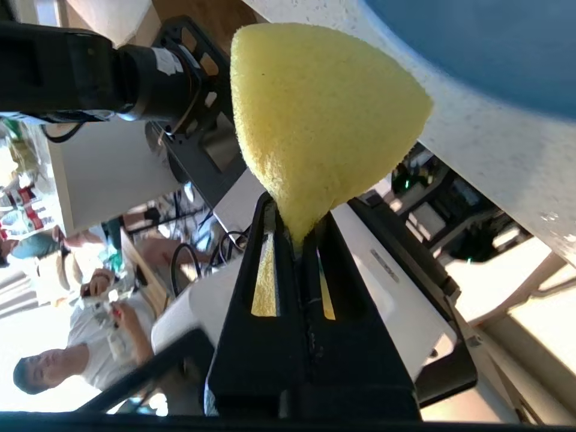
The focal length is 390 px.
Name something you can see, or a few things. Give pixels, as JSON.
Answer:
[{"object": "yellow sponge", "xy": [319, 114]}]

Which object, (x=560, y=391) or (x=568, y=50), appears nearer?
(x=568, y=50)

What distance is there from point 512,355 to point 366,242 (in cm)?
115.8

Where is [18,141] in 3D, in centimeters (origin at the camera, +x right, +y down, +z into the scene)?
(-95.1, -26.4, 128.8)

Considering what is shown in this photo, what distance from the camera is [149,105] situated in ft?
1.38

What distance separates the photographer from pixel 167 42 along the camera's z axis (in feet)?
1.52

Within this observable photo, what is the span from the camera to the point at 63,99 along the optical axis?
337mm

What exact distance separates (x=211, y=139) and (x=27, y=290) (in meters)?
4.29

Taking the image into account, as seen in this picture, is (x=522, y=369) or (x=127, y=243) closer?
(x=522, y=369)

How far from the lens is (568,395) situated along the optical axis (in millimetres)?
1207

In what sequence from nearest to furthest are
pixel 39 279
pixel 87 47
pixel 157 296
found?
1. pixel 87 47
2. pixel 157 296
3. pixel 39 279

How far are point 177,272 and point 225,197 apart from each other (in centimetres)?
154.7

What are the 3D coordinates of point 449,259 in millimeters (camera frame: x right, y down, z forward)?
(408, 111, 1030)

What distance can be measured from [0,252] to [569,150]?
2.65 metres

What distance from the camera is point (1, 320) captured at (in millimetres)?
3623

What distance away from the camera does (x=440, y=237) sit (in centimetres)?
93.1

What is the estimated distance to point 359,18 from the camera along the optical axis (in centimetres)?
29.4

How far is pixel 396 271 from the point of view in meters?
0.39
